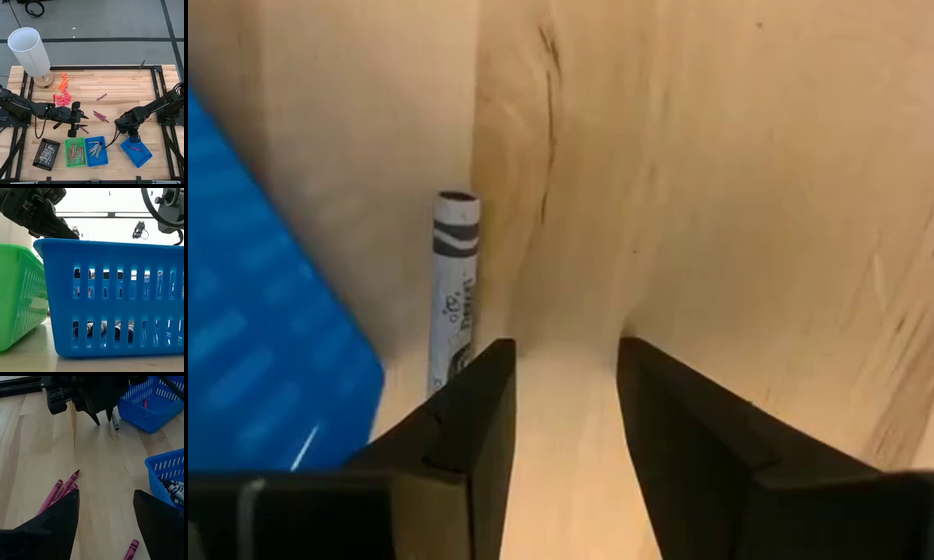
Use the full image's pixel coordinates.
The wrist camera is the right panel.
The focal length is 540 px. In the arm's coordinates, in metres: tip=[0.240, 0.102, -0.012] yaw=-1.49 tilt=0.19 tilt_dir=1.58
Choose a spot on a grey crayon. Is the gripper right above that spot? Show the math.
Grey crayon: at (453, 291)
Going straight down, the gripper lands at: (576, 356)
Gap right in the picture ~ -0.023 m
Gap up in the picture ~ 0.015 m
Picture right, in the arm's axes = (cos(yaw), sin(yaw)) = (cos(-1.49), sin(-1.49)) = (0.081, -0.997)
Picture up, in the arm's axes = (-sin(yaw), cos(yaw)) = (0.997, 0.081)
Move = gap right * picture right + gap up * picture up = -0.023 * (0.081, -0.997) + 0.015 * (0.997, 0.081) = (0.013, 0.024) m
New position = tip + move = (0.240, 0.102) + (0.013, 0.024) = (0.253, 0.126) m
Distance to move = sqrt(0.013**2 + 0.024**2) = 0.027 m
Lined up (within 0.02 m)? 0.027 >= 0.02, so no
